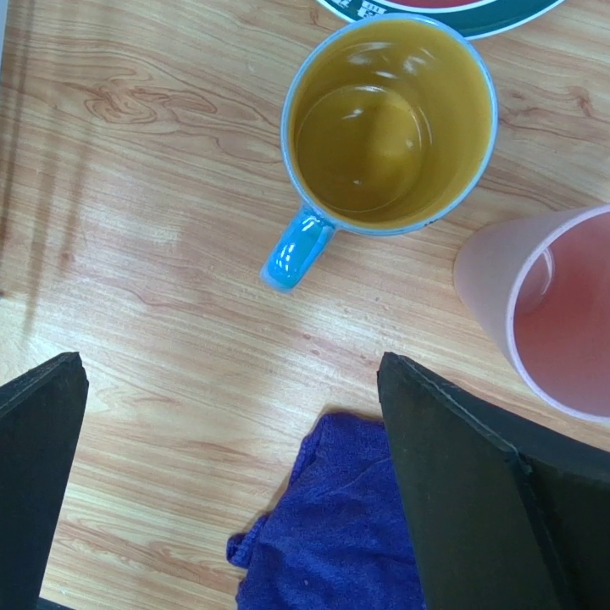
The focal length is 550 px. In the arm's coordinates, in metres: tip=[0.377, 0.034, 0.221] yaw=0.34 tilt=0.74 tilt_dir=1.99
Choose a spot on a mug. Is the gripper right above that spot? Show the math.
Mug: at (392, 111)
Spot straight below the gripper: (259, 284)
Offset right in the image ≈ 0.079 m
Offset up in the image ≈ 0.103 m
Image right, in the arm's axes = (cos(yaw), sin(yaw)) = (cos(0.34), sin(0.34)) = (0.943, 0.333)
Image up, in the arm's axes = (-sin(yaw), cos(yaw)) = (-0.333, 0.943)
Move = offset right · image right + offset up · image up = 0.079 · (0.943, 0.333) + 0.103 · (-0.333, 0.943) = (0.040, 0.123) m
Goal = tip + move = (0.377, 0.034) + (0.040, 0.123) = (0.417, 0.157) m
Distance to move = √(0.040² + 0.123²) = 0.129 m
Lined up (within 0.02 m)? 0.129 ≥ 0.02, so no
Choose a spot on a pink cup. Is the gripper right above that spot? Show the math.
Pink cup: at (602, 289)
Spot straight below the gripper: (259, 284)
Offset right in the image ≈ 0.182 m
Offset up in the image ≈ 0.002 m
Image right, in the arm's axes = (cos(yaw), sin(yaw)) = (cos(0.34), sin(0.34)) = (0.943, 0.333)
Image up, in the arm's axes = (-sin(yaw), cos(yaw)) = (-0.333, 0.943)
Move = offset right · image right + offset up · image up = 0.182 · (0.943, 0.333) + 0.002 · (-0.333, 0.943) = (0.171, 0.062) m
Goal = tip + move = (0.377, 0.034) + (0.171, 0.062) = (0.548, 0.096) m
Distance to move = √(0.171² + 0.062²) = 0.182 m
Lined up (within 0.02 m)? 0.182 ≥ 0.02, so no
